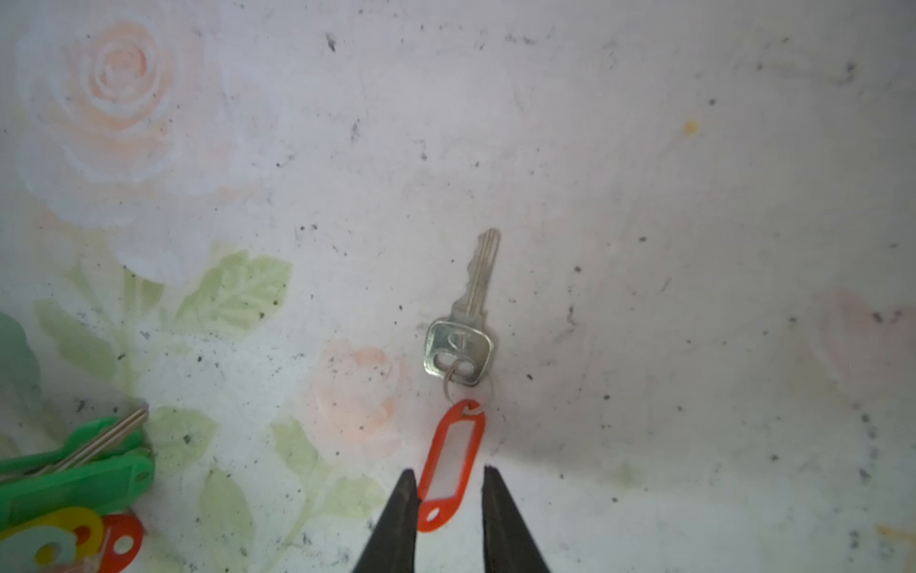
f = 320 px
**Please state how far the red tag located at column 437, row 510 has to travel left/right, up/down and forward/back, in directions relative to the camera, to get to the key located at column 459, row 339. Use millimetres. A rough figure will do.**
Right by 8 mm, up by 62 mm, back by 4 mm.

**if the fingers only open to 30 mm, is the red tag narrow enough for them?**
Yes.

